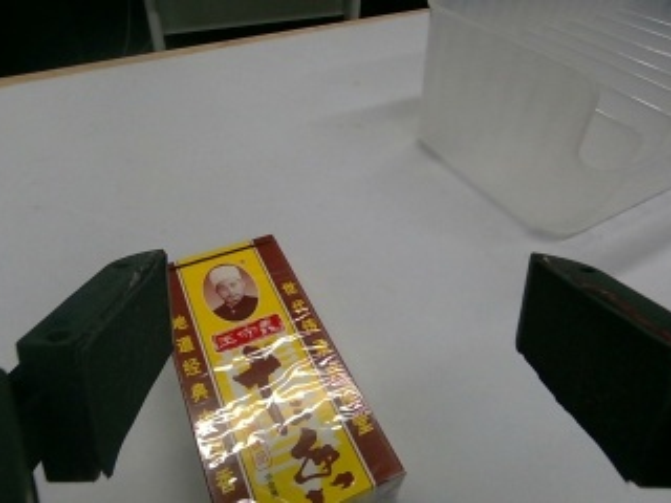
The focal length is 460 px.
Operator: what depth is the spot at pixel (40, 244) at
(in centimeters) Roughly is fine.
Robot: 24 cm
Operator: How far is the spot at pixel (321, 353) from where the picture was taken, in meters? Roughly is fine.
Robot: 0.17 m
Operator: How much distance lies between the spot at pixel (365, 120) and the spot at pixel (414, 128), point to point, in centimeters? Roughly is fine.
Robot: 4 cm
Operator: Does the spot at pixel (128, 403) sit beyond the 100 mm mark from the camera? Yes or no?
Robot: no
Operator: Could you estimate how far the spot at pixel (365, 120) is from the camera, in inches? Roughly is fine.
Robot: 14 in
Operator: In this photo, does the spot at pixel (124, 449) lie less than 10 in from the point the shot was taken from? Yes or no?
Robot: yes
